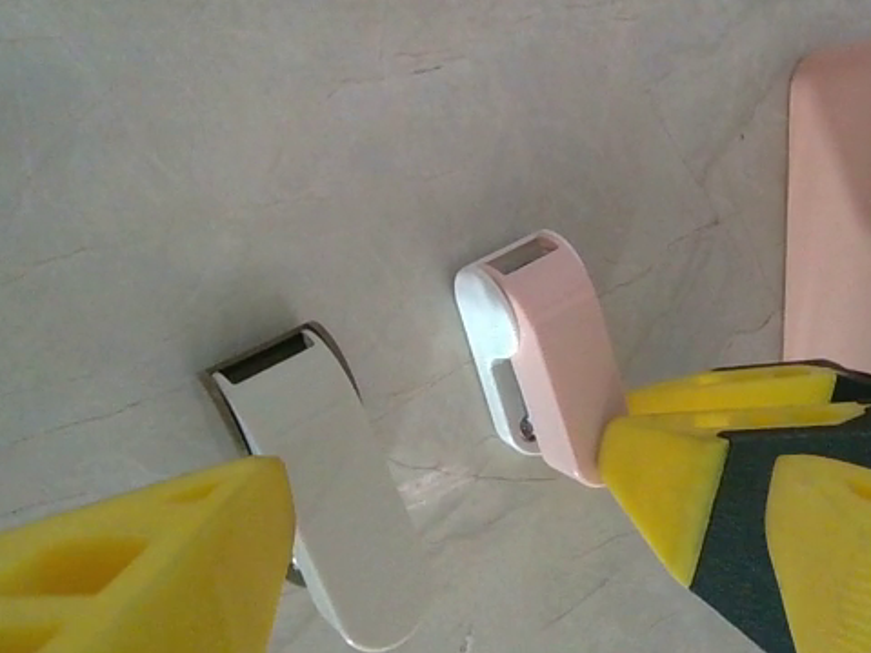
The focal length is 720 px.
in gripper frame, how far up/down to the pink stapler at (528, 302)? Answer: 21 mm down
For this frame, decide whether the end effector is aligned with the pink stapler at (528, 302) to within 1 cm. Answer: No
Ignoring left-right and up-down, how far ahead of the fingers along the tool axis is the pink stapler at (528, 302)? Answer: Approximately 80 mm
